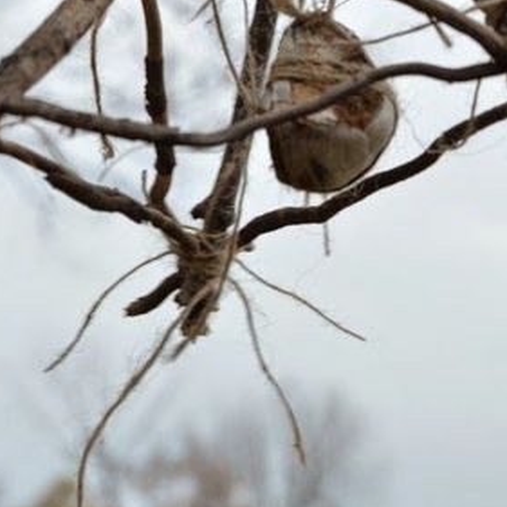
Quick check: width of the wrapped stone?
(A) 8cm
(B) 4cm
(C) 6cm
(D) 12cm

B

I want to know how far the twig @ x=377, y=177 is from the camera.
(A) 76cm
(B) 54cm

A

